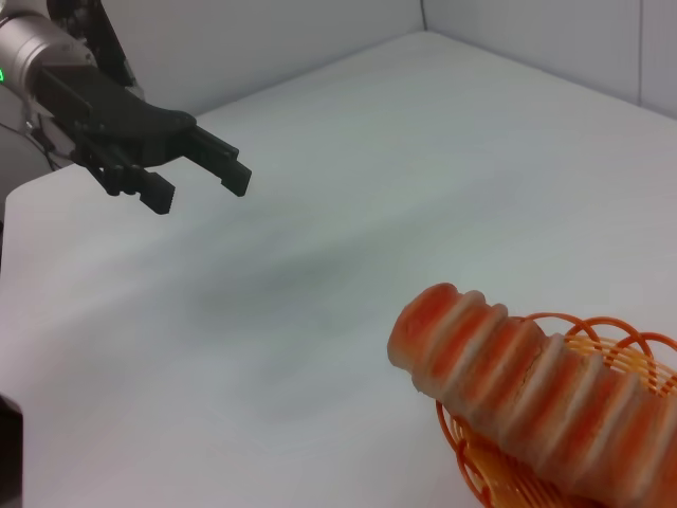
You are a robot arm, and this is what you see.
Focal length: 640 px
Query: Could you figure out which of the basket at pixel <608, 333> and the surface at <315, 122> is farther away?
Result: surface at <315, 122>
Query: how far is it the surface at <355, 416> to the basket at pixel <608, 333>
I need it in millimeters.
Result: 170
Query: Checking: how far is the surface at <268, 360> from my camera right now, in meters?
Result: 0.487
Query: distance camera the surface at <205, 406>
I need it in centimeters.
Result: 46.5
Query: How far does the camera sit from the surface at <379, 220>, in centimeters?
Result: 58.7
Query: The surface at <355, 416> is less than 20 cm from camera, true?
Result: No
